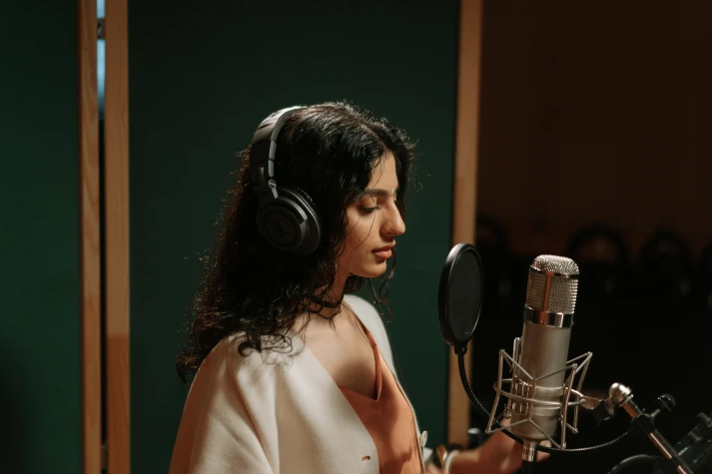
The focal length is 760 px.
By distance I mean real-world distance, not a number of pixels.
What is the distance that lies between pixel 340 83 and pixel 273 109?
16 cm

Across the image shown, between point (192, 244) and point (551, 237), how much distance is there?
1.96m

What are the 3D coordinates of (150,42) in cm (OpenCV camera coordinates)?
(-44, -42, 164)

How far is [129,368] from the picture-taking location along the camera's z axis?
1.73 metres

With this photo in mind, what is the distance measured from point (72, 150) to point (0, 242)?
0.79 feet

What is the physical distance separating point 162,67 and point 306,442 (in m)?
0.94

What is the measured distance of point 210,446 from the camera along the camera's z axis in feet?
3.40

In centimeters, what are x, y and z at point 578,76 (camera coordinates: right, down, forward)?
(96, -69, 329)

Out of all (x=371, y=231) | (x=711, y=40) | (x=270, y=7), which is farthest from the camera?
(x=711, y=40)

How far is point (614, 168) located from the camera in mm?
3274

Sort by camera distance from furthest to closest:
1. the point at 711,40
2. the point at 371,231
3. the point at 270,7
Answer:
the point at 711,40 > the point at 270,7 > the point at 371,231

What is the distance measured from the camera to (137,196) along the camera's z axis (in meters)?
1.69

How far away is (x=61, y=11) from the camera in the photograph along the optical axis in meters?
1.58

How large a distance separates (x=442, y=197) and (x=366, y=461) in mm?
868

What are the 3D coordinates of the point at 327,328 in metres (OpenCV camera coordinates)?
(-0.05, 0.14, 1.20)

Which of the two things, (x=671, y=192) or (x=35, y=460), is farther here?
(x=671, y=192)

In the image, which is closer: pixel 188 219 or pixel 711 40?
pixel 188 219

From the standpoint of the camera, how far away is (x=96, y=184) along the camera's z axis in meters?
1.64

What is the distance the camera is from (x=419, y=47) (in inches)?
69.4

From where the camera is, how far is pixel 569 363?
987 mm

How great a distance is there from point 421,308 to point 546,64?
5.99 ft

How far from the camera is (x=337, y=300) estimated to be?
122 cm
